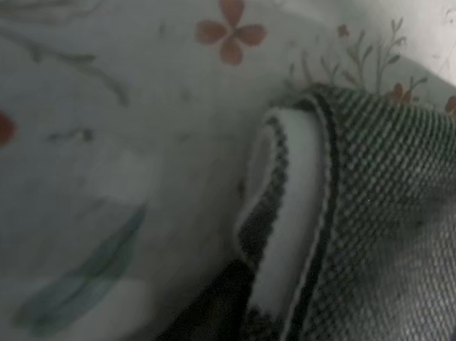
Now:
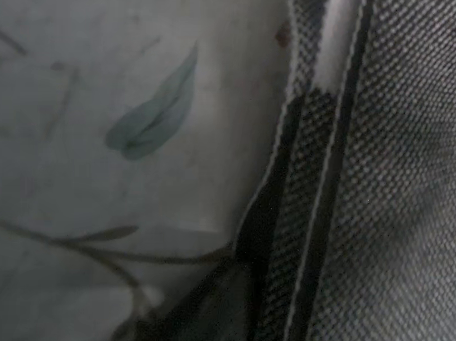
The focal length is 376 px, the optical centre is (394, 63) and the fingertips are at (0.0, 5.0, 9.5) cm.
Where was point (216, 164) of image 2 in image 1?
[141, 330]
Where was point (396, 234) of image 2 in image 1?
out of view
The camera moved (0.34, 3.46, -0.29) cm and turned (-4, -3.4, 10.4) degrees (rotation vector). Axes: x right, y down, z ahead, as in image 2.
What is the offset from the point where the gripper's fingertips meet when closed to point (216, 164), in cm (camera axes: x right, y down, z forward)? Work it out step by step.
In image 1: (141, 330)
Lens distortion: small
Corrected for the turn = (141, 330) rotated by (4, 3.4, -10.4) degrees = (228, 320)
Shift in y = 320 - 164 = 156 px
Pixels from centre = 320 - 63 = 257 px
Depth = (focal length × move down - pixels from centre × move ahead) / shift = (376 × 3.46 - 257 × (-0.29)) / 156 = (1300.96 - (-74.53)) / 156 = 1375.49 / 156 = 8.8 cm
Right of the camera ≈ -4.2 cm
Down from the camera ≈ 2.2 cm
From the fingertips = (right, down, depth) - fingertips = (-4.2, 2.2, 8.8) - (0.0, 5.0, 9.5) = (-4.2, -2.8, -0.7) cm
Would closing now pinch that exact spot? no
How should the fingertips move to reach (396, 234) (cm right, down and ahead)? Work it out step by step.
In image 1: out of view, so can't triangulate
Depth by eye ≈ 9.8 cm
Right of the camera ≈ 0.0 cm
Down from the camera ≈ 4.2 cm
From the fingertips = (right, down, depth) - fingertips = (0.0, 4.2, 9.8) - (0.0, 5.0, 9.5) = (0.0, -0.8, 0.3) cm
Would closing now pinch that exact spot? maybe
